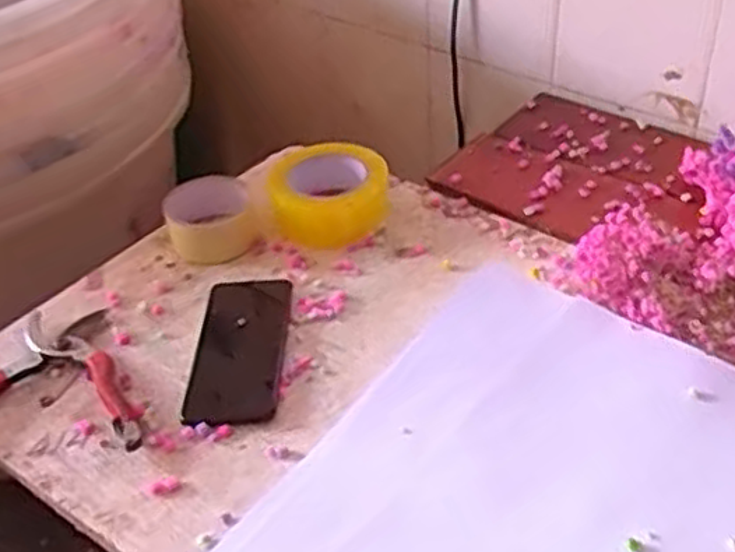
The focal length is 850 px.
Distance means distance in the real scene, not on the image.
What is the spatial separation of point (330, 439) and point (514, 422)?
14.3cm

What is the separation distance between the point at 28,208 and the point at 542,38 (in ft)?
2.183

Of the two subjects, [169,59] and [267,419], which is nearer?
[267,419]

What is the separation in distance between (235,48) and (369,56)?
25.2cm

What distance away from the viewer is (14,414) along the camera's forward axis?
0.736 metres

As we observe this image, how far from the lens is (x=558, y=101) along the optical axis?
3.528 ft

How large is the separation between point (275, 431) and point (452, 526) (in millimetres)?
171

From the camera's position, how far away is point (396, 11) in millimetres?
1227

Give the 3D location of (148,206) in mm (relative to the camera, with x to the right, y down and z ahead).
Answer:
(-314, -104, 1271)

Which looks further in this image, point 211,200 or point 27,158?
point 27,158

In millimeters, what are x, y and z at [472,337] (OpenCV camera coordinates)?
(91, 52, 730)

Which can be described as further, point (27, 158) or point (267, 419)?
point (27, 158)

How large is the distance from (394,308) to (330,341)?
0.232ft

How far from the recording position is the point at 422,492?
2.061 ft

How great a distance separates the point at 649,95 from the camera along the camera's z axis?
102.4 cm

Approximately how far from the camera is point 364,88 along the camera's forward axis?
133.9 cm

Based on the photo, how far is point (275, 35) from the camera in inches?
54.26

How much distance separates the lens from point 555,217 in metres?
0.891

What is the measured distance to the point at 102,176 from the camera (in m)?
1.102

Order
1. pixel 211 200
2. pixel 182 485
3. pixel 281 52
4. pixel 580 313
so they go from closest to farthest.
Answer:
1. pixel 182 485
2. pixel 580 313
3. pixel 211 200
4. pixel 281 52

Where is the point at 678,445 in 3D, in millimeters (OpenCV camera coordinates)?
(234, 126, 632)

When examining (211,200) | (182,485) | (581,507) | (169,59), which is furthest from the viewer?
(169,59)

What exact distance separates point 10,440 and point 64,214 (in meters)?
0.438
